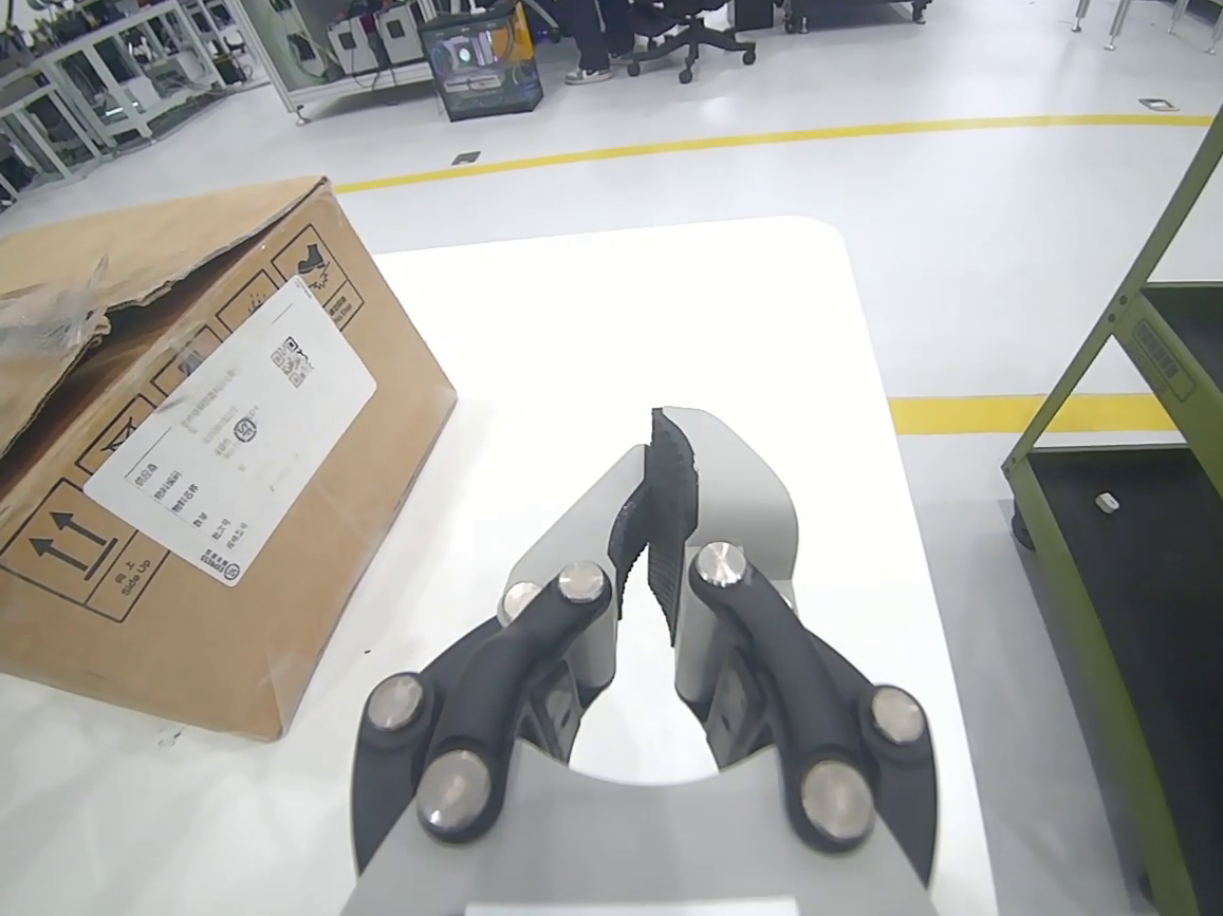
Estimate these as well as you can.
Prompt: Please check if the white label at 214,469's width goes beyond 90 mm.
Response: No.

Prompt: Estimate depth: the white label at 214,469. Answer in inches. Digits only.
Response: 8

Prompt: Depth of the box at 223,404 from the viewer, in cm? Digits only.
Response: 21

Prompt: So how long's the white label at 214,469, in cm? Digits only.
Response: 12

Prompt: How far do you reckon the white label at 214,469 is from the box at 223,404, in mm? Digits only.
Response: 27

